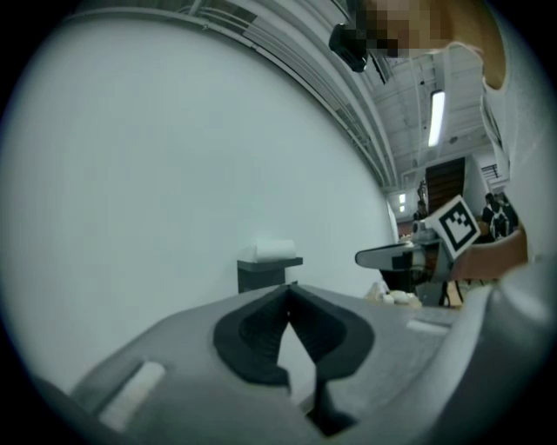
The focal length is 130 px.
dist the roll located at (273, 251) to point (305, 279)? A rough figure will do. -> Approximately 231 mm
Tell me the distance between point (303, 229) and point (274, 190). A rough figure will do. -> Approximately 192 mm
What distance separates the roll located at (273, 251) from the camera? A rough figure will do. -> Approximately 327 mm
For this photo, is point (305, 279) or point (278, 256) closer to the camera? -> Point (278, 256)
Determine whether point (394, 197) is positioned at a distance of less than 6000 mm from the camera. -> Yes
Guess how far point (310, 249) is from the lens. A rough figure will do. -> Approximately 531 mm
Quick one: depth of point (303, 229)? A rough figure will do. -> Approximately 527 mm
